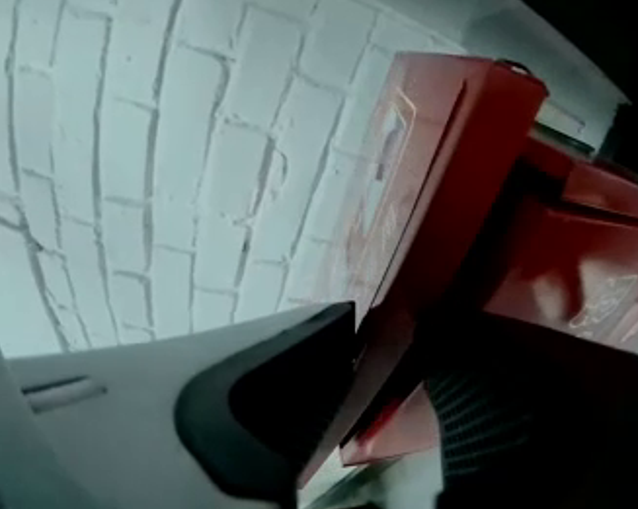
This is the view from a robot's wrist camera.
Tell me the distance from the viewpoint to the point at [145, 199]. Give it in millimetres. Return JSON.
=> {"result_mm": 346}
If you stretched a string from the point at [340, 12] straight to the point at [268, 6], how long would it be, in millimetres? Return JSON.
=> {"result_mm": 71}
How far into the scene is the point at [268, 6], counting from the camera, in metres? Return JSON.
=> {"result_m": 0.217}
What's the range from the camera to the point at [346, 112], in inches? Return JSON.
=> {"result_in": 11.6}
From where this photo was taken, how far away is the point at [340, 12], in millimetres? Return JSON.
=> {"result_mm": 222}
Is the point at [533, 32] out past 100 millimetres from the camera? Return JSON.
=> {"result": true}
